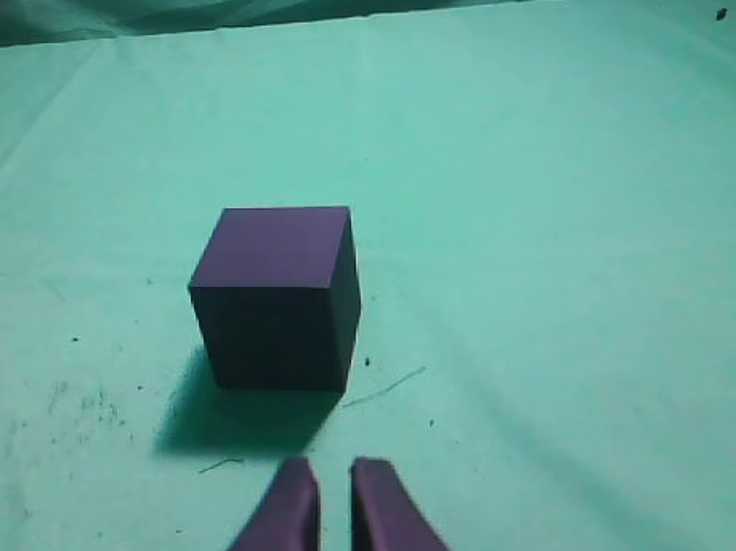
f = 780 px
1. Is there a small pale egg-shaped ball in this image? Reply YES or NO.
NO
2. Locate the cube block and estimate the distance from the camera (centimetres).
(276, 308), 30cm
3. Along the viewing direction, how far away is the point at (80, 157)? Round it. Tell me briefly.
Its depth is about 51cm.
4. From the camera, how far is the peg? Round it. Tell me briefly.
I can't tell, because I don't see any peg.
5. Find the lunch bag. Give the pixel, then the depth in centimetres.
I don't see any lunch bag in this image.
